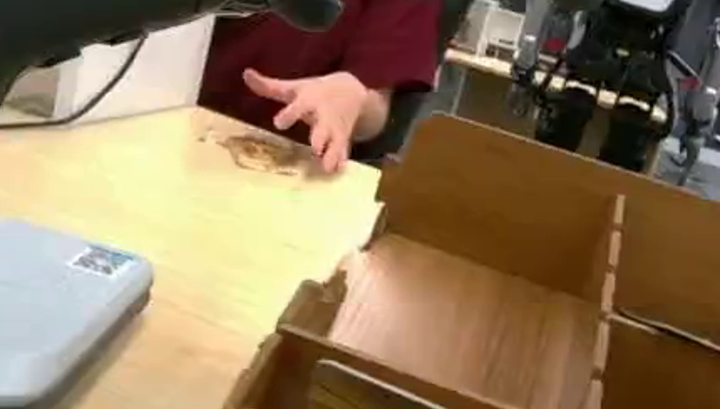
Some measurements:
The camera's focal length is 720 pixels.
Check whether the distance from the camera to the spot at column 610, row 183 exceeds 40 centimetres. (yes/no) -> no
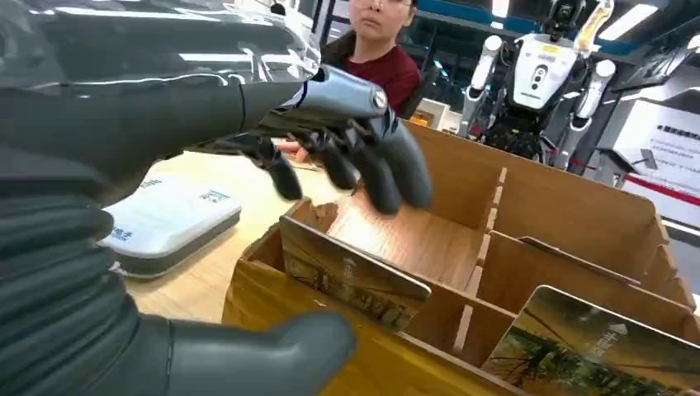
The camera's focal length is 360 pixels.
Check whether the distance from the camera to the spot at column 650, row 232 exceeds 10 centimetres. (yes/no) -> yes
